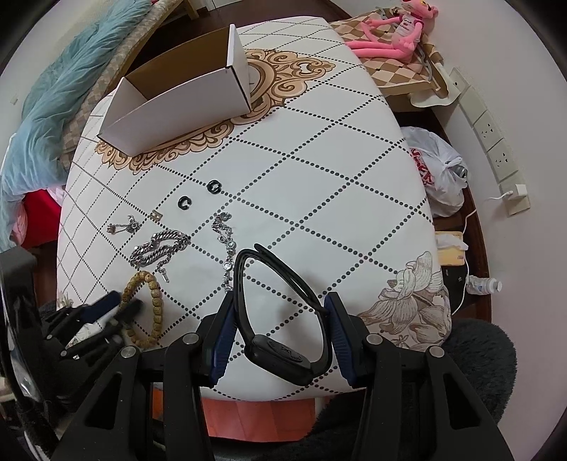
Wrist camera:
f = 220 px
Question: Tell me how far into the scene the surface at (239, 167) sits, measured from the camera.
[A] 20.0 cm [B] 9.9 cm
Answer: [A]

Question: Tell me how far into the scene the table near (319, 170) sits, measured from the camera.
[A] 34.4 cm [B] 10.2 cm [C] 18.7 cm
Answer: [C]

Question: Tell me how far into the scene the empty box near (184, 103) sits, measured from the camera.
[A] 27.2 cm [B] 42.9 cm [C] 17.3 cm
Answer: [C]

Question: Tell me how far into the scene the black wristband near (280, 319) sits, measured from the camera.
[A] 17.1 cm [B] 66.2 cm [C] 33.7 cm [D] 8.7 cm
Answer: [A]

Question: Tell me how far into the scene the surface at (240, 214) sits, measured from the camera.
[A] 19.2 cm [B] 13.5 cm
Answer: [A]

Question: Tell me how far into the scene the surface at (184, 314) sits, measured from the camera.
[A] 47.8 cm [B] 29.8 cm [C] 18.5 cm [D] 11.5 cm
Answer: [C]

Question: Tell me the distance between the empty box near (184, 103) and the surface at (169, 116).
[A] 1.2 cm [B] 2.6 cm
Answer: [B]

